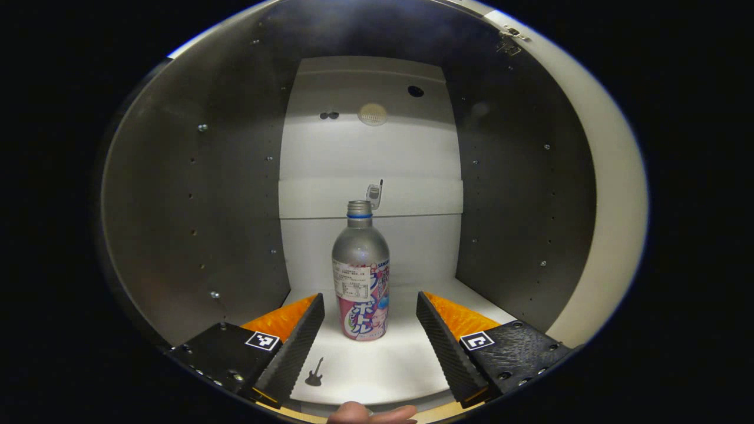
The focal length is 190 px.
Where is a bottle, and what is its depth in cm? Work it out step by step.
Pixel: (360, 248)
Edges: (333, 270), (389, 270)
Size in pixels = 389 - 333 = 56 px
Physical size ≈ 5.3 cm
Distance from the camera = focal length * physical size / size in pixels = 190 * 5.3 / 56 = 18.0 cm
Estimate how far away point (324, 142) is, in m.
0.302
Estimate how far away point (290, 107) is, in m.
0.284
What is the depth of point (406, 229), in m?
0.335
